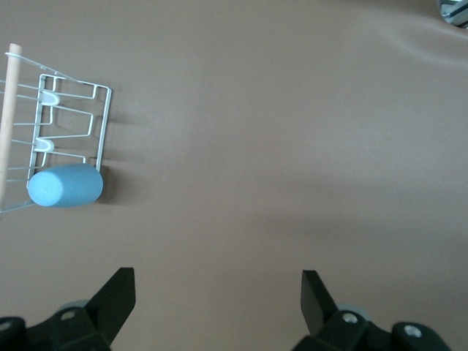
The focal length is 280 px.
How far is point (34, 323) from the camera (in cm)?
58.9
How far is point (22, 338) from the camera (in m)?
0.10
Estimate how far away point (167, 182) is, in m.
0.57
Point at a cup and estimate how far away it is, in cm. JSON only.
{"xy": [66, 186], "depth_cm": 42.5}
